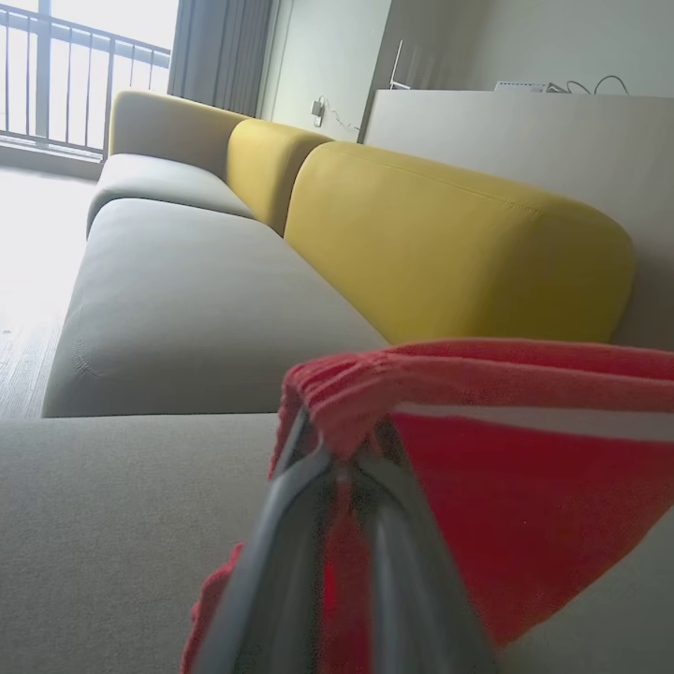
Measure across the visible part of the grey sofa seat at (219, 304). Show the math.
Physical size ~ 52.2 cm
Endpoints: (70, 308), (347, 302)
Size in the image = sqrt((347 - 70)**2 + (308 - 302)**2) = 277 px
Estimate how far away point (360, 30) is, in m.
1.905
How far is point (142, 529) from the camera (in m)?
0.329
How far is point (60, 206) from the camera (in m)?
2.491
